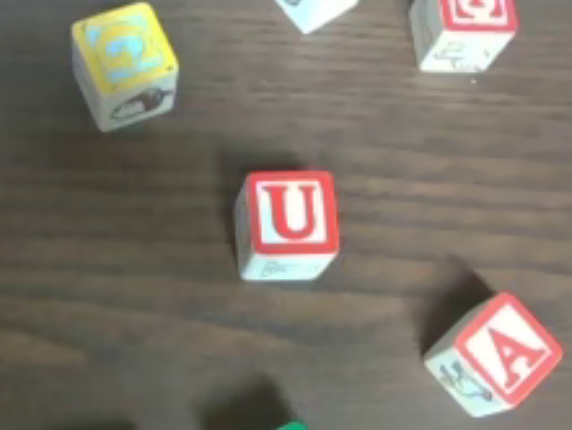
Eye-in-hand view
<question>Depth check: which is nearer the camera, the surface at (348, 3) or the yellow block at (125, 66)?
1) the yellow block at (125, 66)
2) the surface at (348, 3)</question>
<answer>1) the yellow block at (125, 66)</answer>
